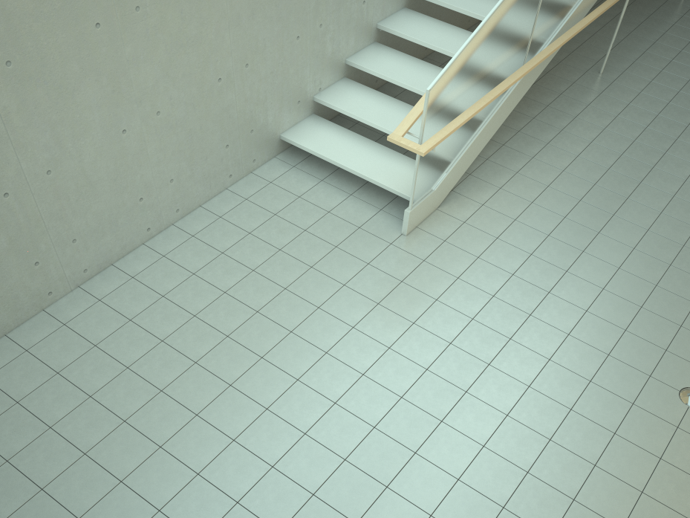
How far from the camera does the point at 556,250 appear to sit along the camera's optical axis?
18.1ft

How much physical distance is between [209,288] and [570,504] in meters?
3.02

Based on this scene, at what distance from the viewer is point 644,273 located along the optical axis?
5.34 m

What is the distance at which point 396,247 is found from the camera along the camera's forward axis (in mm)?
5436

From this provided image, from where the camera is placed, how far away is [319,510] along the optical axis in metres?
3.51

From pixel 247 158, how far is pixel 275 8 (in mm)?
1121

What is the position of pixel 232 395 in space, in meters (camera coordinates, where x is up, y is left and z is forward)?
(-0.88, 0.75, 4.16)

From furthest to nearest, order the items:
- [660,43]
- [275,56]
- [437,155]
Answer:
1. [660,43]
2. [275,56]
3. [437,155]

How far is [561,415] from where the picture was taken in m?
4.15

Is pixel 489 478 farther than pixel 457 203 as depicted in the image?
No

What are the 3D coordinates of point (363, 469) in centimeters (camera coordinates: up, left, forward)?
(-127, -12, 375)

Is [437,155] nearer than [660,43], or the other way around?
[437,155]

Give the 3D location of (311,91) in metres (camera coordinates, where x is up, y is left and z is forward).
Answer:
(1.44, 0.30, 6.45)

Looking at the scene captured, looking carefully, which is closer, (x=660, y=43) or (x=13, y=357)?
(x=13, y=357)

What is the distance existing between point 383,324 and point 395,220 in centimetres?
125

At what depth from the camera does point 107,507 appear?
347 centimetres

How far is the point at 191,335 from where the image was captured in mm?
4562

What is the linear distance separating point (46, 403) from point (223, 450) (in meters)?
1.23

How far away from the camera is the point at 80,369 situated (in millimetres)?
4269

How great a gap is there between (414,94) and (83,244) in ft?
13.0

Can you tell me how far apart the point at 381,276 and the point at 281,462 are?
6.19 ft

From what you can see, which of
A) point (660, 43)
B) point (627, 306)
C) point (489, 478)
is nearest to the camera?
point (489, 478)

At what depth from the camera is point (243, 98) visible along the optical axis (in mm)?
5710
